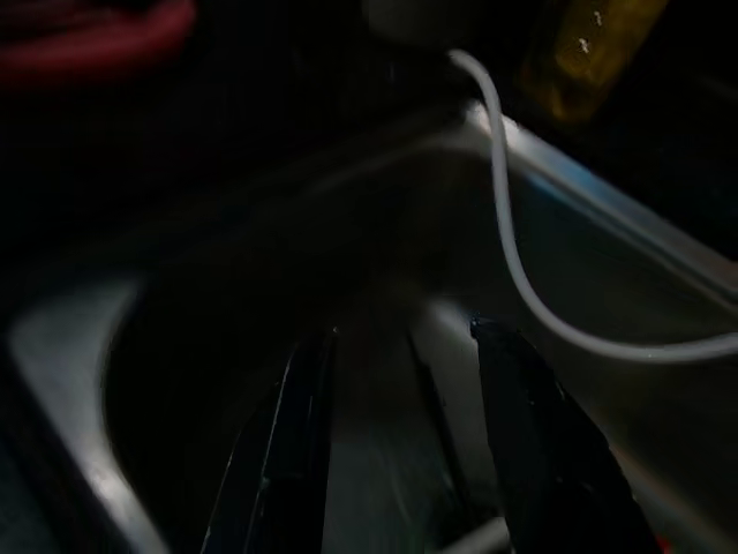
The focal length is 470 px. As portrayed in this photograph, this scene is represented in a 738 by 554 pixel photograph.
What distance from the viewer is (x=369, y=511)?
37.1 centimetres

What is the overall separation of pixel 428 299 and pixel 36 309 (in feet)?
1.148

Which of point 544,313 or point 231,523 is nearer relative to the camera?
point 231,523

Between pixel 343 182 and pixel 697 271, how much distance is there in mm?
267

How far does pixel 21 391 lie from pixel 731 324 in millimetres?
425

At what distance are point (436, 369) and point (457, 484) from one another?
0.106 m

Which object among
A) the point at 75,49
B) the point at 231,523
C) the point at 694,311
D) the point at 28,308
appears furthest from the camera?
the point at 694,311

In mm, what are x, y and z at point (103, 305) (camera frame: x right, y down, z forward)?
(-125, 18, 219)

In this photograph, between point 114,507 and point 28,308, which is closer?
point 114,507

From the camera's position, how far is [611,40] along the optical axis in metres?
0.363

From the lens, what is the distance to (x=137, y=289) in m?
0.234

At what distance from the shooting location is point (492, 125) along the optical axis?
40.0 cm

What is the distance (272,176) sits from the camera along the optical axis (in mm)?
290

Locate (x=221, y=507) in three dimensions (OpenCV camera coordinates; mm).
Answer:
(-20, 33, 63)

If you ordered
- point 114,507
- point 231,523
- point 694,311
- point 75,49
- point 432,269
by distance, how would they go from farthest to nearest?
point 432,269 > point 694,311 > point 75,49 > point 114,507 > point 231,523

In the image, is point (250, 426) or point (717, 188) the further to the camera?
point (717, 188)

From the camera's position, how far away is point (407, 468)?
15.72 inches

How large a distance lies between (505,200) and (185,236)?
0.826 feet

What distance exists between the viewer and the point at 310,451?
71 mm

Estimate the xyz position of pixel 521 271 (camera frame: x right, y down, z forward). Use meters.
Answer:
(0.128, 0.004, 0.390)

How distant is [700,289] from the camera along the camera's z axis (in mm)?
340

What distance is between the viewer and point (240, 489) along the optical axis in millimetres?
65

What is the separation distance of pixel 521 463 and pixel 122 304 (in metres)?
0.206
